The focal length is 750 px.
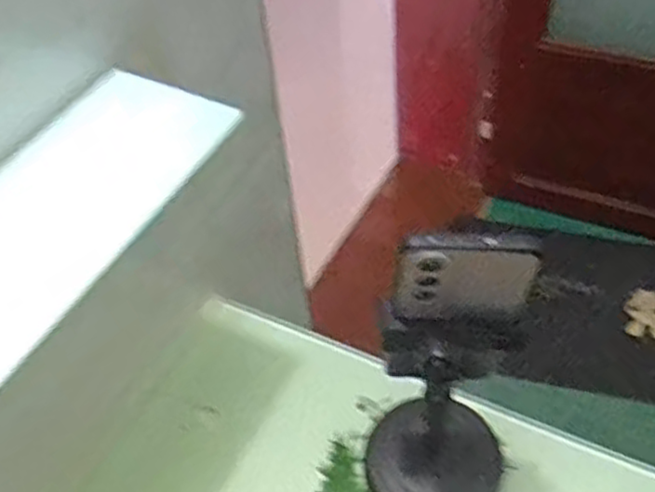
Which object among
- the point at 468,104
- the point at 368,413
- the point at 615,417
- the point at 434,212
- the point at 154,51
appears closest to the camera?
the point at 154,51

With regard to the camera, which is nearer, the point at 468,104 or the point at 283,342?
the point at 283,342

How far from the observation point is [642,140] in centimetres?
168.4

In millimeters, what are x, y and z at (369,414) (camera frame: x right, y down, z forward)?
(37, 146, 649)

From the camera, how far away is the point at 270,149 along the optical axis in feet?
2.435

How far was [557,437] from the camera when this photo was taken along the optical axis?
628mm

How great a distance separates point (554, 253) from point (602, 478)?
129.1cm

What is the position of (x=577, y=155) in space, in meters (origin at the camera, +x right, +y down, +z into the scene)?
(0.609, -0.220, 1.817)

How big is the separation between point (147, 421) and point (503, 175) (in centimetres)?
143.0

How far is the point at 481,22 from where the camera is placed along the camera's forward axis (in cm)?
159.1

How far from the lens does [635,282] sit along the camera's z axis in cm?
171.6

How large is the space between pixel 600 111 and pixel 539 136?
16.9 centimetres

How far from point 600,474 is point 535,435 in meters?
0.058

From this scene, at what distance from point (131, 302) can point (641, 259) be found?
135.4cm

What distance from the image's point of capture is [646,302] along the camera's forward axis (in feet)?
5.477

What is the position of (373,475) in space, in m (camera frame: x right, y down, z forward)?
(0.037, 0.185, 0.599)

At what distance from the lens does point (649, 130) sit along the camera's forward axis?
1628 mm

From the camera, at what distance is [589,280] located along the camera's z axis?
1.770m

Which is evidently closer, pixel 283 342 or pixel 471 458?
pixel 471 458

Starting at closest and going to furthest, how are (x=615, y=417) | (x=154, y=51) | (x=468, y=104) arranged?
1. (x=154, y=51)
2. (x=615, y=417)
3. (x=468, y=104)

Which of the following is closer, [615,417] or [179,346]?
[179,346]

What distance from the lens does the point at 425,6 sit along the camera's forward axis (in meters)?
1.657

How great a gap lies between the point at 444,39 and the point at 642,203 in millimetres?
657
